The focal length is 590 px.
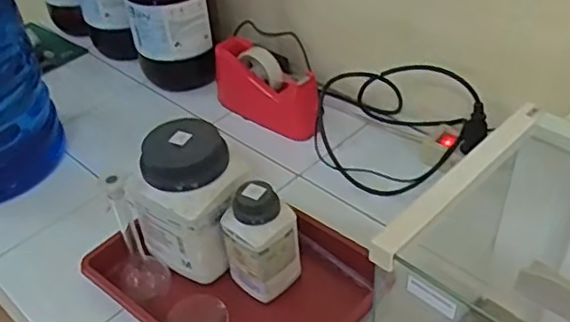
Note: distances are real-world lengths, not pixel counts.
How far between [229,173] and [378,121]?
14.33 inches

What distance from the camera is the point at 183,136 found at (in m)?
0.68

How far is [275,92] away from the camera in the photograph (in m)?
0.97

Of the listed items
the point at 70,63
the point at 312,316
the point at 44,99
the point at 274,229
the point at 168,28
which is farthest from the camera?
the point at 70,63

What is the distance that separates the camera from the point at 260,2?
3.754ft

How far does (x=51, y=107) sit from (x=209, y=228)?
41.9 centimetres

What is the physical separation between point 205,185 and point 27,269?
0.35m

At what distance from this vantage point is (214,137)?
68.3cm

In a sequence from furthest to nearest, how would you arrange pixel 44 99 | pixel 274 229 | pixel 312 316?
pixel 44 99 > pixel 312 316 > pixel 274 229

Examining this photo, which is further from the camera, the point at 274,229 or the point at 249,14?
the point at 249,14

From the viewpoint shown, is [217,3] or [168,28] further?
[217,3]

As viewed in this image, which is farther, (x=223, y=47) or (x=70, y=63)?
(x=70, y=63)

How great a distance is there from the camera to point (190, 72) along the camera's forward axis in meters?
1.06

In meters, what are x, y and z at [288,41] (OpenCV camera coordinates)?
(0.007, -0.216, 1.067)

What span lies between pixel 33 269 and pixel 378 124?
0.57m

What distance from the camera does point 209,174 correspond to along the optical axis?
0.67 meters

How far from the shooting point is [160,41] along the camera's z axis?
3.343 ft

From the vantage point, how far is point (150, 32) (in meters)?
1.02

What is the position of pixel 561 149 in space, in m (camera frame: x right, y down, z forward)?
(0.218, -0.009, 0.464)

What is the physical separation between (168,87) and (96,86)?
22.4cm

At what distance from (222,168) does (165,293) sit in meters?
0.18

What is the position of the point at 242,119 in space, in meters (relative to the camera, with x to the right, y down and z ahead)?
(-0.072, -0.070, 1.003)

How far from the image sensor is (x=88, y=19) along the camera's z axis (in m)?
1.15
